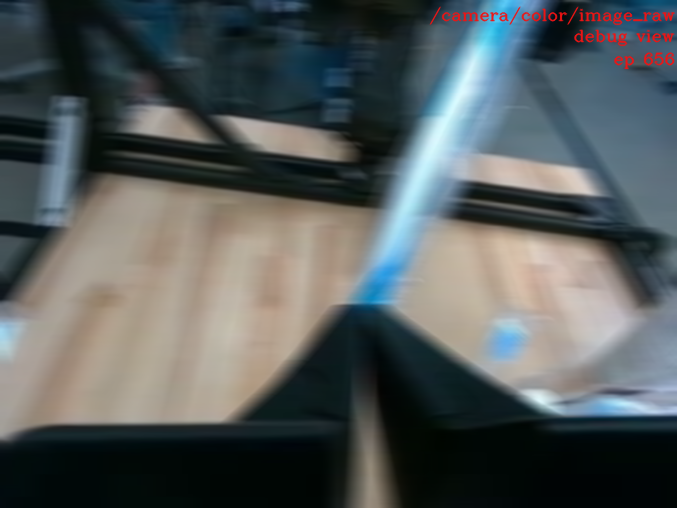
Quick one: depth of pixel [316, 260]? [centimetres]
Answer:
55.4cm
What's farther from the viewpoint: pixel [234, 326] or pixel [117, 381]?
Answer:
pixel [234, 326]
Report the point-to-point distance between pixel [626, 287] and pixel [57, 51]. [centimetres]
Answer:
74.4cm
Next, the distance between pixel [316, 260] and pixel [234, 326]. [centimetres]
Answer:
13.5cm
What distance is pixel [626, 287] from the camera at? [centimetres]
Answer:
61.2cm
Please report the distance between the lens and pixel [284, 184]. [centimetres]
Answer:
61.7cm
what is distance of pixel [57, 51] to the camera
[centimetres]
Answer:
48.0cm
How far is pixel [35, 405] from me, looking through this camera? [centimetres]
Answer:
37.9cm
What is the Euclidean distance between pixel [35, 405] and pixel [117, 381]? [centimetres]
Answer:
6.5cm
